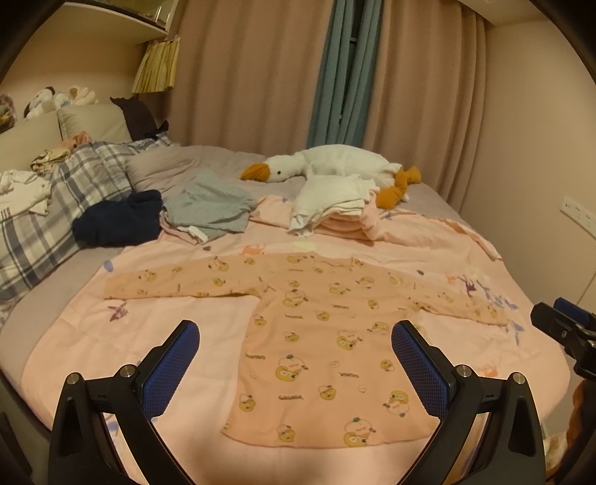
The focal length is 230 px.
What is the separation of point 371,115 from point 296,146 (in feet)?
1.762

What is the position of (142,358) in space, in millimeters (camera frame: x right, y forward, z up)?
(-244, 277, -163)

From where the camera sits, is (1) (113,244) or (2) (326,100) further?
(2) (326,100)

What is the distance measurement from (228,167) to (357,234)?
0.768 m

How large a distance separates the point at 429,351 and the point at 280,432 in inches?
9.84

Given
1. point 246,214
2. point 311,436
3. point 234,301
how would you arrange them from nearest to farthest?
point 311,436 < point 234,301 < point 246,214

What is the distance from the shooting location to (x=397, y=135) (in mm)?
1267

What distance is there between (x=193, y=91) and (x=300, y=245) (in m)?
1.383

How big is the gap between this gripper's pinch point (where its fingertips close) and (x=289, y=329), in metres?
0.274

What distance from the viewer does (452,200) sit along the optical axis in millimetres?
1486

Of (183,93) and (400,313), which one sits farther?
(183,93)

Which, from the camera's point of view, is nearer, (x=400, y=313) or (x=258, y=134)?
(x=400, y=313)

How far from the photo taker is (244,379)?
29.3 cm

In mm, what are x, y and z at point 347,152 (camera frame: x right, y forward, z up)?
(242, 980, 483)

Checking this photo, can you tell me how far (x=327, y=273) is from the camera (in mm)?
555

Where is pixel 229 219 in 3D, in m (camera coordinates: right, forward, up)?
(-0.197, 0.658, 0.107)

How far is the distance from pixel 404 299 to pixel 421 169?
129.5cm

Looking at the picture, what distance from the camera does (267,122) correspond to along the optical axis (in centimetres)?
130.0

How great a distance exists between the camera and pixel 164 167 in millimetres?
795

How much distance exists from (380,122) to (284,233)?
1.128 metres

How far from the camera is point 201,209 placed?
2.110 ft

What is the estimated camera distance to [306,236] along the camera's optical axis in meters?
0.697

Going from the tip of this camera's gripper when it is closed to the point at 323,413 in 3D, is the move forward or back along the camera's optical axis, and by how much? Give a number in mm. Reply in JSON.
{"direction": "forward", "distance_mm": 128}

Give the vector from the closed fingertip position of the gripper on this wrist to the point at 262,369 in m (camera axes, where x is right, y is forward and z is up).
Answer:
(-0.051, 0.182, -0.136)

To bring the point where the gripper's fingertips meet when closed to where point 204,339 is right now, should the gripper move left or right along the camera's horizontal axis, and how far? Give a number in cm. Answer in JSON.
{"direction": "left", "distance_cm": 15.1}

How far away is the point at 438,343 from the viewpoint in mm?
383

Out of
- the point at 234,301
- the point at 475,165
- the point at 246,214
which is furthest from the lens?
the point at 475,165
